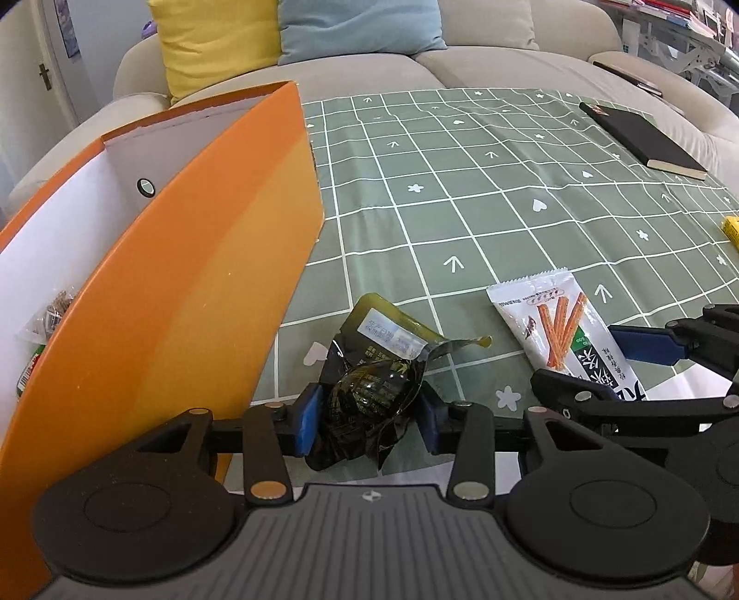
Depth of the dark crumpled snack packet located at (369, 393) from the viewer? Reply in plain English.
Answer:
The z-distance from the camera to the dark crumpled snack packet located at (369, 393) is 129 mm.
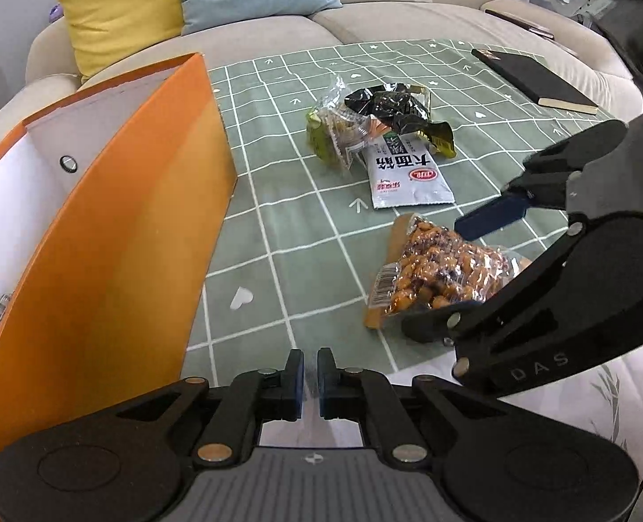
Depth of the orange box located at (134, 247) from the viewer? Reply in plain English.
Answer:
The z-distance from the camera to the orange box located at (134, 247) is 130 mm.
